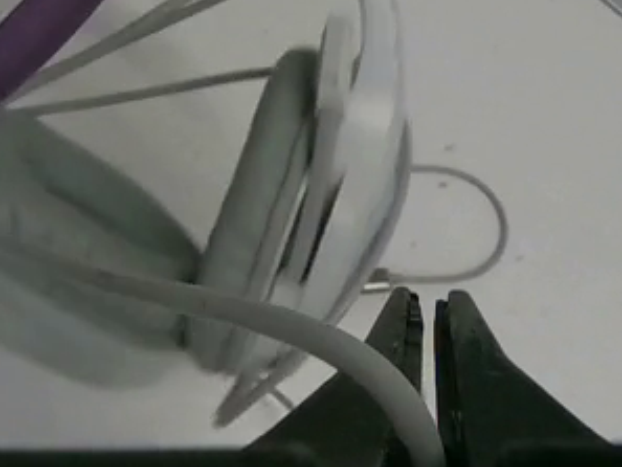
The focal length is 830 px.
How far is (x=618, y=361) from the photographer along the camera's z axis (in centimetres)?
53.8

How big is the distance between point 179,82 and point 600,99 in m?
0.30

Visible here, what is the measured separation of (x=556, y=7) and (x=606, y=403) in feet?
0.96

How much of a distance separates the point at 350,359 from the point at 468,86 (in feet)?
1.60

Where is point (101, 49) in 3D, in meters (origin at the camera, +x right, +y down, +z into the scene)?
(-0.126, -0.113, 0.520)

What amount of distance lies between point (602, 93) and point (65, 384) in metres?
0.41

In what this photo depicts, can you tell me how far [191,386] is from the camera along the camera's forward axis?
0.49 metres

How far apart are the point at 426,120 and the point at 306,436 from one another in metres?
0.49

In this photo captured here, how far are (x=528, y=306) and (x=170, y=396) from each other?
230mm

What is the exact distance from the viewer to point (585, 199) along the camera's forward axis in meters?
0.56

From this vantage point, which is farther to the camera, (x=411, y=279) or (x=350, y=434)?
(x=411, y=279)

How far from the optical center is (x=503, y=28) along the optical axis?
0.58 meters

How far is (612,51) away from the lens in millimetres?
596

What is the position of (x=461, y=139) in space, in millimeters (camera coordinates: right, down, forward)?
(103, -65, 556)

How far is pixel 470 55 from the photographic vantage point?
22.54 inches

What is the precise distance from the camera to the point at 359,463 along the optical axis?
7.3 cm

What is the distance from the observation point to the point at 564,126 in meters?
0.57

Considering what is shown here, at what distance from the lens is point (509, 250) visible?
1.783ft

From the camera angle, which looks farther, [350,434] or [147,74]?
[147,74]

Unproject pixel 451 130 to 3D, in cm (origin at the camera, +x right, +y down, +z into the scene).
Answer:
(9.6, -7.0, 55.6)
